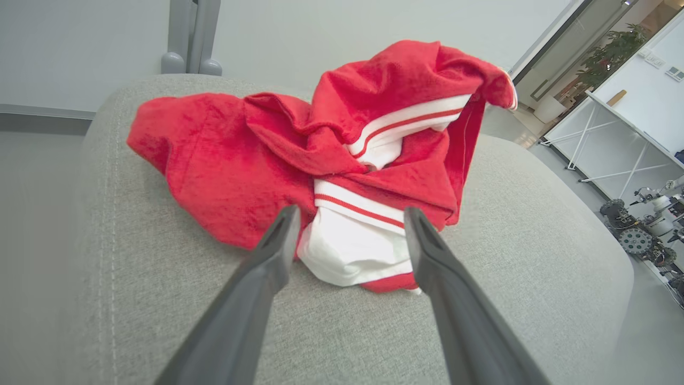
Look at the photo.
- Let me know the depth of the clothing at (229, 160). In cm, please. Format: JSON
- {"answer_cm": 15.8}
- Let me know the depth of the spot at (221, 52). In cm, please. Format: JSON
- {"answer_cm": 52.8}
- Let me know the depth of the spot at (607, 159). In cm, please. Format: JSON
- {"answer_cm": 276.0}
- Let me know the depth of the spot at (307, 138). In cm, please. Format: JSON
- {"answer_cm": 16.3}
- Let me know the depth of the spot at (597, 144). In cm, please. Format: JSON
- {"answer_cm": 285.1}
- Let me know the depth of the spot at (283, 16). In cm, please. Format: JSON
- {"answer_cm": 51.9}
- i need the depth for the spot at (495, 293)
In cm, please. Format: JSON
- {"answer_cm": 25.9}
- What's the distance to the spot at (414, 336) from the camera position in cm? Format: JSON
- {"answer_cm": 18.9}
